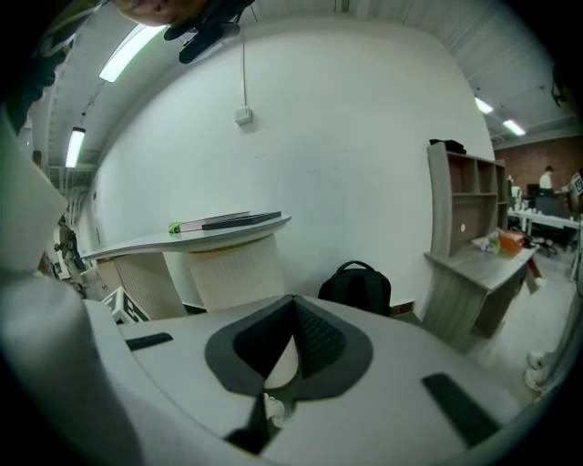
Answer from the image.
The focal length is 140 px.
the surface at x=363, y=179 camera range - 601mm
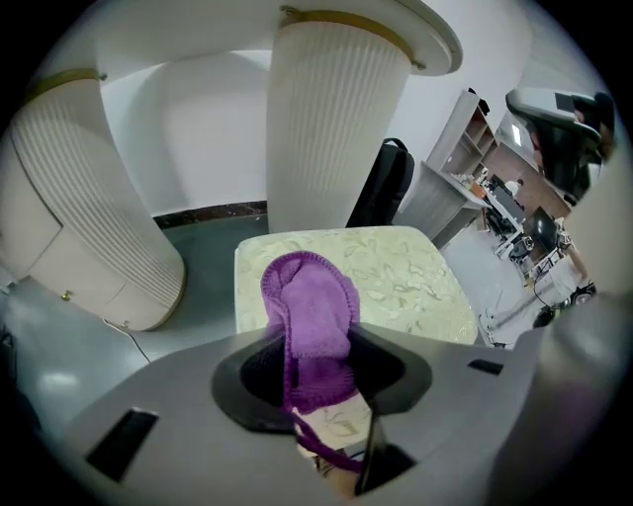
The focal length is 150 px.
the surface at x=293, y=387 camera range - 75mm
